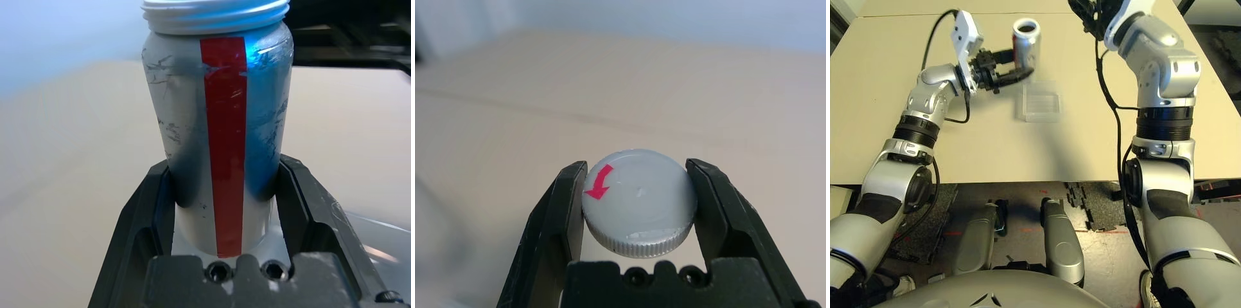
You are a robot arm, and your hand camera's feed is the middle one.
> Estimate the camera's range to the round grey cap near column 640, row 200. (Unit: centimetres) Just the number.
10.1
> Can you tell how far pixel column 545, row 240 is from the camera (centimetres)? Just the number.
7.4
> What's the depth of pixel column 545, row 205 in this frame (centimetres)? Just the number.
8.9
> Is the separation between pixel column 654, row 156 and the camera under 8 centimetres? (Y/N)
N
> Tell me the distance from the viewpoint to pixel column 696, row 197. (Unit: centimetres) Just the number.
10.5
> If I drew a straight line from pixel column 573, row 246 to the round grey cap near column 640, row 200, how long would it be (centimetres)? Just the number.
3.1
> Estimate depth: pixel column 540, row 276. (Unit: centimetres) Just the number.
6.7
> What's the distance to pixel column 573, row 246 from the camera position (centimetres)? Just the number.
8.5
